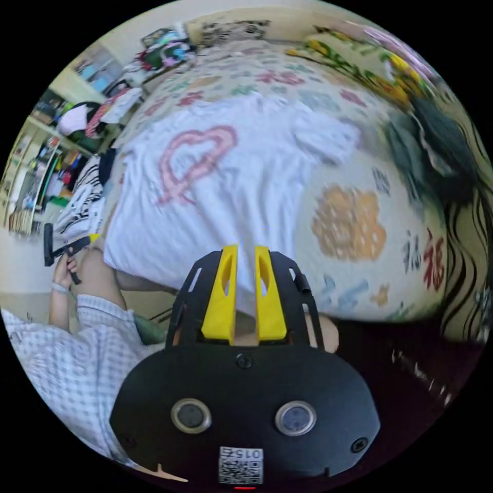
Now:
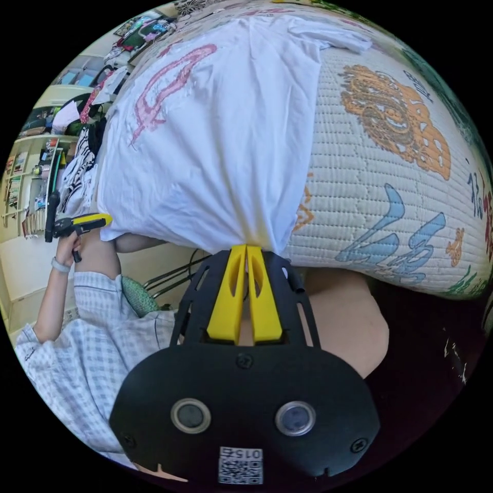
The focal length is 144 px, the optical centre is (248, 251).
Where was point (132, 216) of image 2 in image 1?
[157, 270]
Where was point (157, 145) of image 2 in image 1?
[189, 224]
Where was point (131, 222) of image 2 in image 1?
[154, 274]
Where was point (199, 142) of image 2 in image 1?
[228, 239]
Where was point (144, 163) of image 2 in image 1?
[175, 232]
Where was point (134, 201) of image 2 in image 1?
[162, 259]
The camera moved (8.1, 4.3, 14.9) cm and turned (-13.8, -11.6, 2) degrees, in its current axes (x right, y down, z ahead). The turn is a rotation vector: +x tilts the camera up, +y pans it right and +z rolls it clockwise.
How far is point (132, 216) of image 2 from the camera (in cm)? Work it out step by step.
Same point in image 1: (157, 270)
Lens distortion: too large to triangulate
Depth by eye ≈ 24.8 cm
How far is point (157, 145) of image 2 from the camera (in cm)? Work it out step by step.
Same point in image 1: (189, 224)
Lens distortion: too large to triangulate
Depth by eye ≈ 18.3 cm
